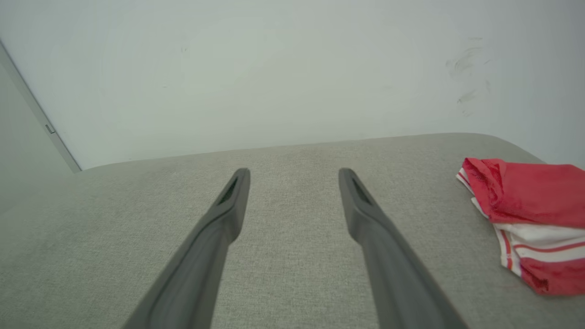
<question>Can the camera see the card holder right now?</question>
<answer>No</answer>
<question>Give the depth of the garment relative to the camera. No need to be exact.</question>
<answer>203 millimetres</answer>
